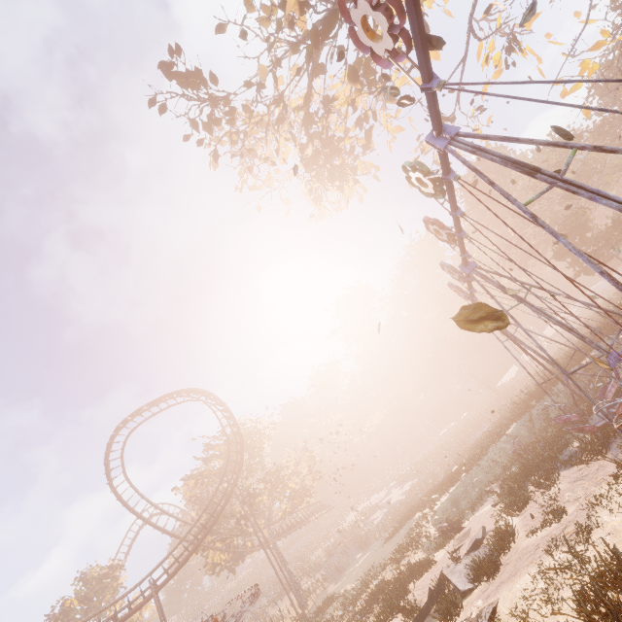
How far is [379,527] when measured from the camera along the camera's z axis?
3841 centimetres

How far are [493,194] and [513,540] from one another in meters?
51.4

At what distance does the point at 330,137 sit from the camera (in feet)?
65.8

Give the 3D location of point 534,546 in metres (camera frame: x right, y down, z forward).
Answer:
(5.65, 5.97, 7.88)

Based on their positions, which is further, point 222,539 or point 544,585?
point 222,539

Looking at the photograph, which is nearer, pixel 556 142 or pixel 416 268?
pixel 556 142

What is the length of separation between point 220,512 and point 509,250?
4922 centimetres

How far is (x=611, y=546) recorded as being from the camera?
18.7 feet

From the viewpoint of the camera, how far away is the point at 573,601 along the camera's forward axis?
4.78 meters

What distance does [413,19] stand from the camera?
3.59m

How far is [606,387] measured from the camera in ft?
36.9

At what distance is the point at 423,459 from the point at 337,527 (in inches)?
759

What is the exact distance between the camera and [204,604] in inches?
2559

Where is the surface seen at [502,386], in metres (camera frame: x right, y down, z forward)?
(43.82, 17.20, 71.00)

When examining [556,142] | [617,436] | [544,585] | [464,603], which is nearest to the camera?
[556,142]

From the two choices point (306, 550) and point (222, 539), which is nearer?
point (222, 539)

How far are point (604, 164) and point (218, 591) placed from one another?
101205 millimetres

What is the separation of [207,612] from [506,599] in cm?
7394

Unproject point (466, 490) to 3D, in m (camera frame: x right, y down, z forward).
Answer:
(9.05, 10.41, 18.05)

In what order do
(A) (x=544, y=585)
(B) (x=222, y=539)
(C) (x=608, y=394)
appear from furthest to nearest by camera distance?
(B) (x=222, y=539), (C) (x=608, y=394), (A) (x=544, y=585)

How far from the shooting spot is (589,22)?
17.0 meters

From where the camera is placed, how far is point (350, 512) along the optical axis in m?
60.1

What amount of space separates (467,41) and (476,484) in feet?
76.9
